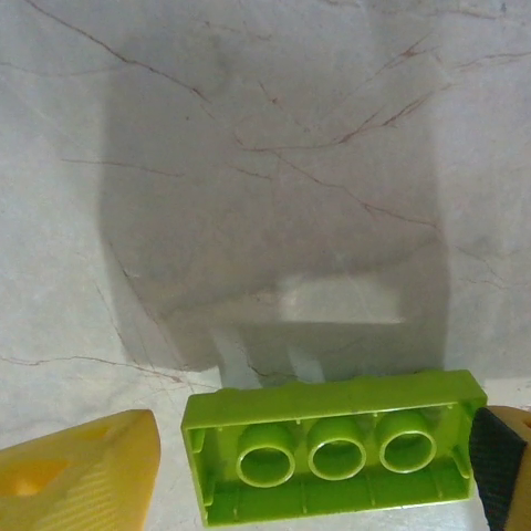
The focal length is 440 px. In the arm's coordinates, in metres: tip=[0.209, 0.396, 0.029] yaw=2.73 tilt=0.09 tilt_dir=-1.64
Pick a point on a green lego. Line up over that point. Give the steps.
Green lego: pixel (364, 443)
Spot straight below the gripper: (313, 428)
Error right in the image: about 0.012 m
Error up in the image: about -0.007 m
Image right, in the arm's axes = (cos(yaw), sin(yaw)) = (cos(2.73), sin(2.73)) = (-0.916, 0.400)
Image up, in the arm's axes = (-sin(yaw), cos(yaw)) = (-0.400, -0.916)
Move = error right * image right + error up * image up = 0.012 * (-0.916, 0.400) + (-0.007) * (-0.400, -0.916) = (-0.008, 0.011) m
Goal = tip + move = (0.209, 0.396) + (-0.008, 0.011) = (0.201, 0.407) m
Distance to move = sqrt((-0.008)^2 + 0.011^2) = 0.014 m
Lined up already (within 0.02 m)? 0.014 < 0.02, so yes
